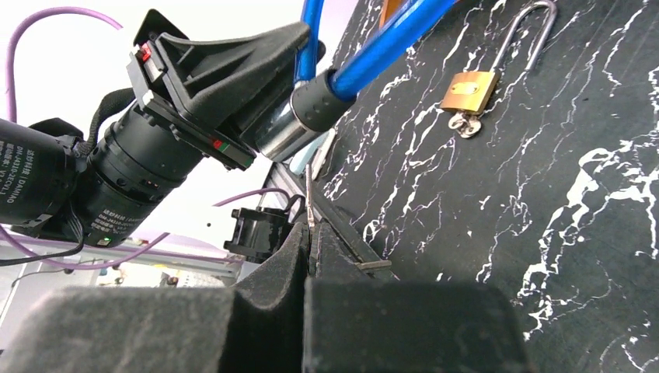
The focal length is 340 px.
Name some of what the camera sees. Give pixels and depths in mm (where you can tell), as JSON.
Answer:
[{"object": "small brass padlock", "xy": [468, 92], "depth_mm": 376}, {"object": "thin metal key", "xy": [308, 190]}, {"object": "cylinder", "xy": [299, 118], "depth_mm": 155}]

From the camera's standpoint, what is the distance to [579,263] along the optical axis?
0.848 feet

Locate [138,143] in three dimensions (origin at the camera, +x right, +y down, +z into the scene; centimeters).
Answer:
(-12.1, -3.0, 21.2)

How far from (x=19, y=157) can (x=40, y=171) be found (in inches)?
0.46

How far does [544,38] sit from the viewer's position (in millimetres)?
328

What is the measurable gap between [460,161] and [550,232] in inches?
4.94

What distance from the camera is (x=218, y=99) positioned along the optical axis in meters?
0.188

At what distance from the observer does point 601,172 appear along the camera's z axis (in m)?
0.263

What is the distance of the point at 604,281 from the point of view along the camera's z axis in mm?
243

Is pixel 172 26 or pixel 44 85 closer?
pixel 172 26

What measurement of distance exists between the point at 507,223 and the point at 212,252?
28.05 inches

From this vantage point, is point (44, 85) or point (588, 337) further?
point (44, 85)

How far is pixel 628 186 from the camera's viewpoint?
247 millimetres

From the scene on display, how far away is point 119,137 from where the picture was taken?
215mm

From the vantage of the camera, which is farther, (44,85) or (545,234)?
(44,85)

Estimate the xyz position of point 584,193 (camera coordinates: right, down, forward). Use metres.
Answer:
(0.205, 0.003, 0.268)

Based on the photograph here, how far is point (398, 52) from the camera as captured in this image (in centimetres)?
13.3

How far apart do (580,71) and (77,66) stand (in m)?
0.751
